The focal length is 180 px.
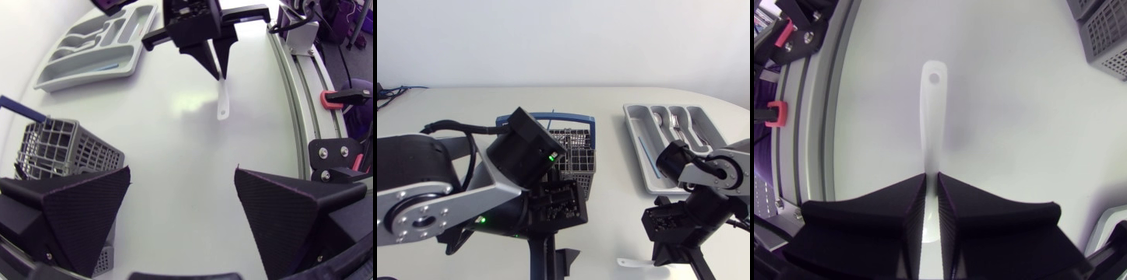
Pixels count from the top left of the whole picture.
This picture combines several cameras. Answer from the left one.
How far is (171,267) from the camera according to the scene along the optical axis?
0.682 ft

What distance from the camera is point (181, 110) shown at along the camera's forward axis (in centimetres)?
28.9

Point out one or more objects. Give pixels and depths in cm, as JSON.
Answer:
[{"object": "cutlery basket", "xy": [67, 151], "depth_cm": 16.0}]

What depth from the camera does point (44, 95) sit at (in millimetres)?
415

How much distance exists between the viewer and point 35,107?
410mm

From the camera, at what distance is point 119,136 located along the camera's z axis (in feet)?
0.98

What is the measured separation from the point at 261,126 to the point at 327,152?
0.11m

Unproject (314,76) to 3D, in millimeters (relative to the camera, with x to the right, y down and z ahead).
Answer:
(208, -98, 216)

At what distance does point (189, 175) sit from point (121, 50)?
1.025ft

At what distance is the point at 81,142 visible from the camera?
0.19 metres

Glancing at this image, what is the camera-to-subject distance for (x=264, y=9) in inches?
5.56

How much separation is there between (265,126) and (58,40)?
0.91 metres

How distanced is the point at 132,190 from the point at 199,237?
12.3 centimetres

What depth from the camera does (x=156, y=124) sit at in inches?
11.38

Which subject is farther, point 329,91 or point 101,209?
point 329,91

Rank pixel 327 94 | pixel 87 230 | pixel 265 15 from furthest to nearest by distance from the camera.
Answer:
pixel 327 94 > pixel 265 15 > pixel 87 230

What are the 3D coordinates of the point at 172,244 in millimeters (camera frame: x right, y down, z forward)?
(-20, 149, 221)

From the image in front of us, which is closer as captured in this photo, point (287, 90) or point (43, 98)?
point (287, 90)
